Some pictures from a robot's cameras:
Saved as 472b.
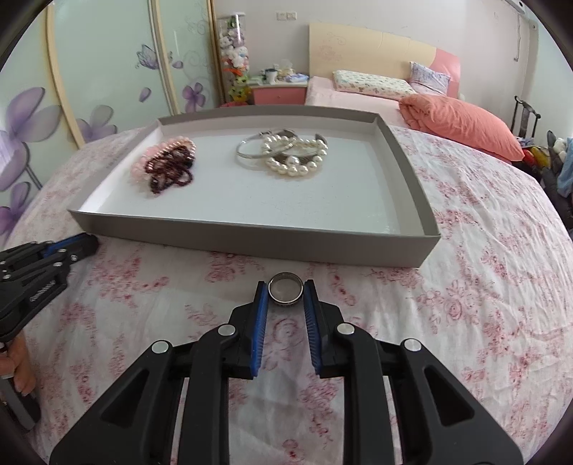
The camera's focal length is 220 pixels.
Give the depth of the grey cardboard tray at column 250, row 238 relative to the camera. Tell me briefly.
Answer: The depth is 12.7 centimeters.
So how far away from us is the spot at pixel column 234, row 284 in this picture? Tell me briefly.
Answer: I'd say 13.5 centimeters.
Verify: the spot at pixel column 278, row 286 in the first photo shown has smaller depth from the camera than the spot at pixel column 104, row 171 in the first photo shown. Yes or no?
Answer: Yes
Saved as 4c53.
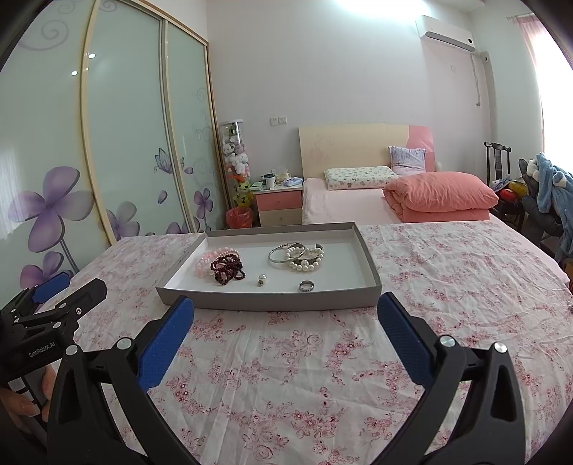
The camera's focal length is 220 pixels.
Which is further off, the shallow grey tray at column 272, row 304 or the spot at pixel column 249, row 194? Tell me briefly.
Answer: The more distant is the spot at pixel column 249, row 194.
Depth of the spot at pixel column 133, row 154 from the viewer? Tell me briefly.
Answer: The depth is 104.3 centimeters.
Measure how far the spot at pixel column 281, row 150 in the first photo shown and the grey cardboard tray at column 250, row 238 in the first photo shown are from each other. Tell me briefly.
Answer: It's about 12.0 centimeters.
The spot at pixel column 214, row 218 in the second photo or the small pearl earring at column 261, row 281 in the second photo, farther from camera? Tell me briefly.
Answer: The spot at pixel column 214, row 218 in the second photo sits farther back.
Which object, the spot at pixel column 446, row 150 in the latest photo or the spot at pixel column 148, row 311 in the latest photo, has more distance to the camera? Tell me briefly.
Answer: I'd go with the spot at pixel column 446, row 150 in the latest photo.
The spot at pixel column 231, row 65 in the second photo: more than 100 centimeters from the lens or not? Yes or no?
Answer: Yes
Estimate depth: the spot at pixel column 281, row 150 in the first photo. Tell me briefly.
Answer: Maybe 21.0 centimeters.
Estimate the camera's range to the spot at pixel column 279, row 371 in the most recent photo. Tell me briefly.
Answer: Its depth is about 19.7 centimeters.
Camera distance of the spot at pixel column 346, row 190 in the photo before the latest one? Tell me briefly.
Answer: The depth is 18.6 centimeters.
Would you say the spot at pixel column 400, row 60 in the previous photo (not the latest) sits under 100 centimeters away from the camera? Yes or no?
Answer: No
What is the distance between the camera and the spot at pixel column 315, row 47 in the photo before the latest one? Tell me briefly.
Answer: 140.4 centimeters.
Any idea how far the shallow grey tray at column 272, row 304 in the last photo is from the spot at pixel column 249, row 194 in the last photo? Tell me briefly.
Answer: Best guess: 200.2 centimeters.
